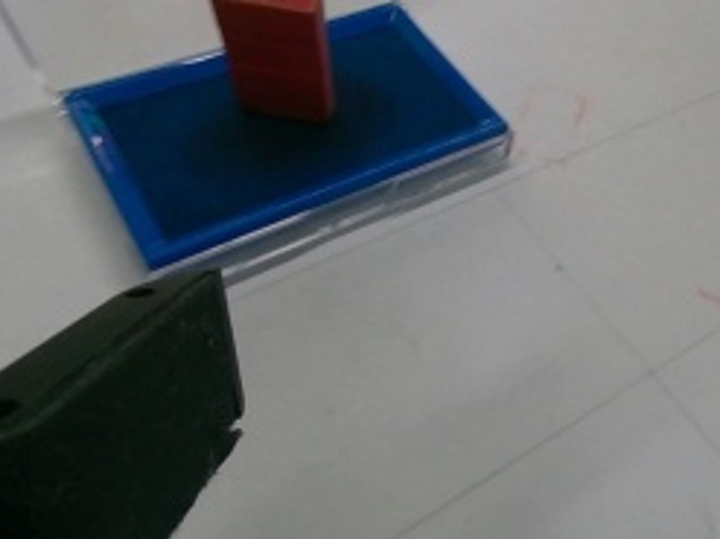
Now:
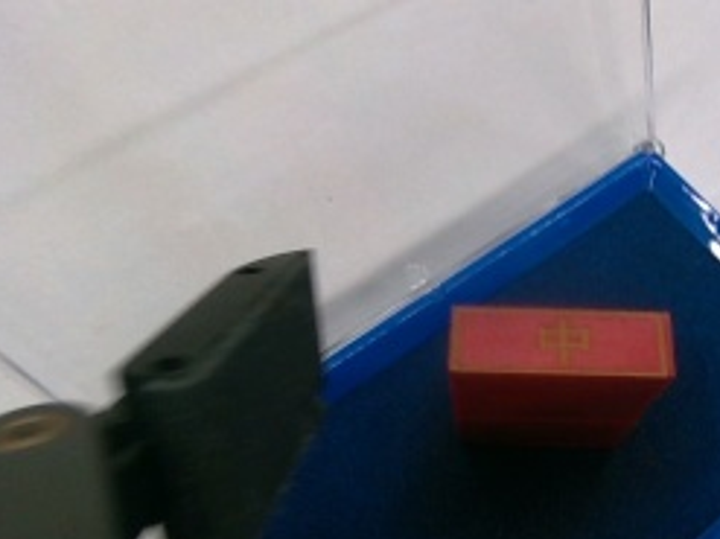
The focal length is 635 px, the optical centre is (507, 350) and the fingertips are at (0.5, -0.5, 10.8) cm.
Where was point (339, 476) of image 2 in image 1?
[167, 115]
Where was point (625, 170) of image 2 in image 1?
[376, 8]
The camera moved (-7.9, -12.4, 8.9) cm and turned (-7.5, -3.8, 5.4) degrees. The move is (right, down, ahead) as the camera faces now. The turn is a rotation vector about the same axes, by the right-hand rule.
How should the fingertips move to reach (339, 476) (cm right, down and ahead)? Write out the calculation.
Match in image 1: (167, 115)
Lens distortion: small
Without the rotation = (167, 115) rotated by (7.5, 3.8, -5.4) degrees = (178, 58)
Parallax in y = 58 − 476 = -418 px
Pixels from centre = 58 − 350 = -292 px
Depth = (focal length × move down − pixels from centre × move ahead) ÷ parallax = (635 × (-12.4) − (-292) × 8.9) ÷ (-418) = (-7874 − (-2598.8)) ÷ (-418) = -5275.2 ÷ (-418) = 12.6 cm
Right of the camera = (x − centre x) × depth ÷ focal length = (339 − 507) × 12.6 ÷ 635 = -3.3 cm
Down from the camera = (y − centre y) × depth ÷ focal length = (476 − 350) × 12.6 ÷ 635 = 2.5 cm
Offset = (right, down, depth) − fingertips = (-3.3, 2.5, 12.6) − (0.5, -0.5, 10.8) = (-3.8, 3.0, 1.8) cm
Would closing now pinch that exact spot? no
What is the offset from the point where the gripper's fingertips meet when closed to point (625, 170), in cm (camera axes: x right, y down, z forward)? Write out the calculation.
Match in image 1: (376, 8)
Lens distortion: small
Without the rotation = (376, 8) rotated by (7.5, 3.8, -5.4) degrees = (373, -89)
Parallax in y = -89 − 170 = -259 px
Pixels from centre = -89 − 350 = -439 px
Depth = (focal length × move down − pixels from centre × move ahead) ÷ parallax = (635 × (-12.4) − (-439) × 8.9) ÷ (-259) = (-7874 − (-3907.1)) ÷ (-259) = -3966.9 ÷ (-259) = 15.3 cm
Right of the camera = (x − centre x) × depth ÷ focal length = (625 − 507) × 15.3 ÷ 635 = 2.8 cm
Down from the camera = (y − centre y) × depth ÷ focal length = (170 − 350) × 15.3 ÷ 635 = -4.3 cm
Offset = (right, down, depth) − fingertips = (2.8, -4.3, 15.3) − (0.5, -0.5, 10.8) = (2.3, -3.8, 4.5) cm
Would closing now pinch that exact spot? no
